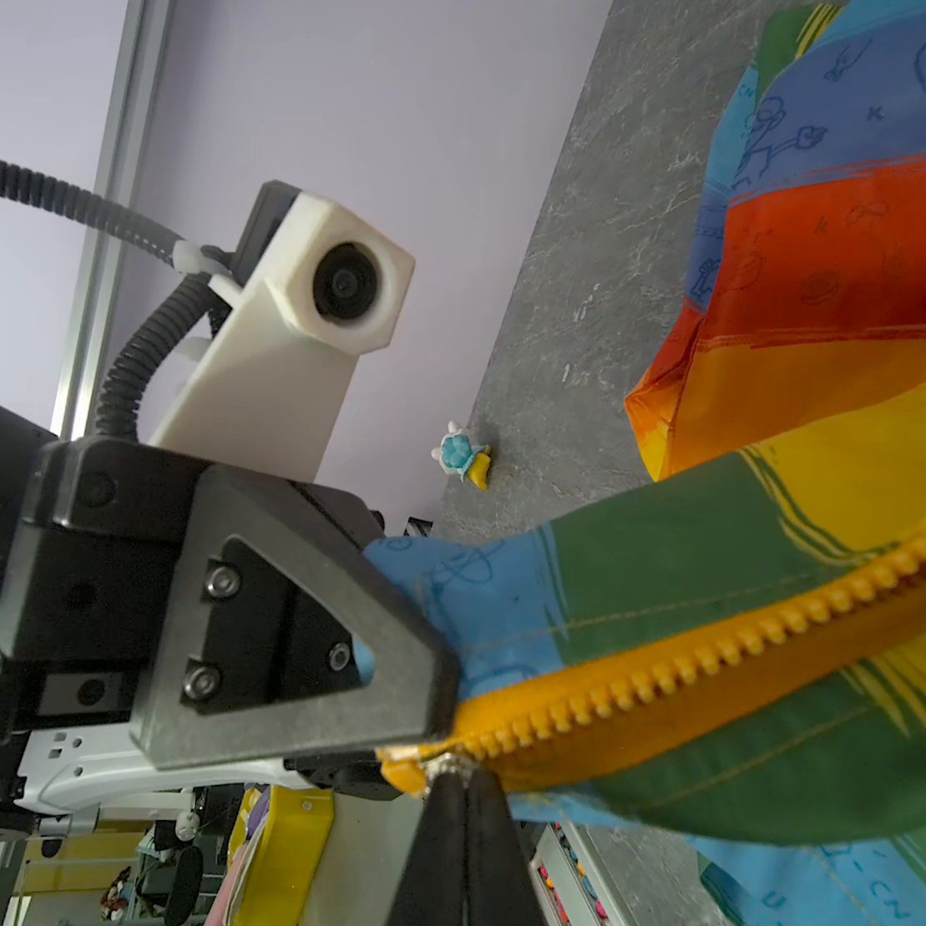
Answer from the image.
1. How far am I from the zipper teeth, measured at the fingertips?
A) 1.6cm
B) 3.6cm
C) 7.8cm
A) 1.6cm
